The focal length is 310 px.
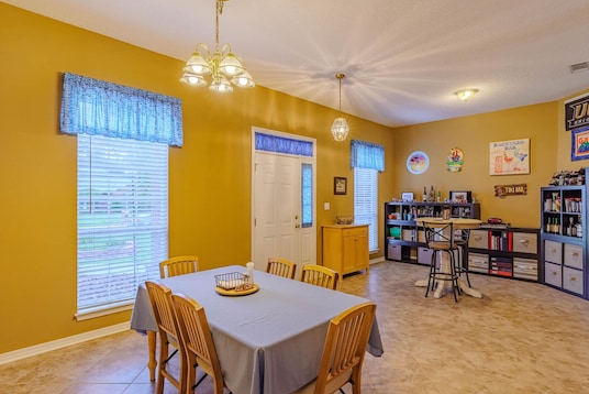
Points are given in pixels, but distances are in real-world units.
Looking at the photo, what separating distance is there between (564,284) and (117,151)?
6.12m

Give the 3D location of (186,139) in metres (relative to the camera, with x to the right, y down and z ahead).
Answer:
(-1.27, -0.68, 3.70)

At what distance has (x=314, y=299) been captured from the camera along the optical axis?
77.8 inches

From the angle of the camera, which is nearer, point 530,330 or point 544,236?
point 530,330

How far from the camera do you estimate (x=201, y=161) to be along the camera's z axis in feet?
12.6

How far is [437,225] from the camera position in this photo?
420cm

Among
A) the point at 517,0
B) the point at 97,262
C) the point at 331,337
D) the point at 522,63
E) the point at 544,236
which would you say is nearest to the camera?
the point at 331,337

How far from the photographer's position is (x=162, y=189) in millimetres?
3528

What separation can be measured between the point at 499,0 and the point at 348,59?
152 cm

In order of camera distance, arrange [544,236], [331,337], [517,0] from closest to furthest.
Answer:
[331,337] → [517,0] → [544,236]

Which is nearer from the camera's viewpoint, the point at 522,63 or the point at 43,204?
the point at 43,204

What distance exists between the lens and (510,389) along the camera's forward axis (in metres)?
2.24

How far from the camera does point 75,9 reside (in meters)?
2.75

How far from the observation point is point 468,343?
2.94m

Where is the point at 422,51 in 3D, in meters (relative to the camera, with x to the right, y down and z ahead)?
(1.40, -1.59, 3.41)

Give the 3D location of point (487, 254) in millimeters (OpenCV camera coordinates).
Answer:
(3402, 1021, 5461)

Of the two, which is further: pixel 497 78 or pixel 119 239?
pixel 497 78

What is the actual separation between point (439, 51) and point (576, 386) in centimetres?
323

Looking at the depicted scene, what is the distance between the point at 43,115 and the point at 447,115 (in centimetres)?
620

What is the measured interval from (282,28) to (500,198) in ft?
16.5

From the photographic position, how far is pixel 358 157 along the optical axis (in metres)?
6.13

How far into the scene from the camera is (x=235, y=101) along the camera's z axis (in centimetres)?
420

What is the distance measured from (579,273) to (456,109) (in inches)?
124
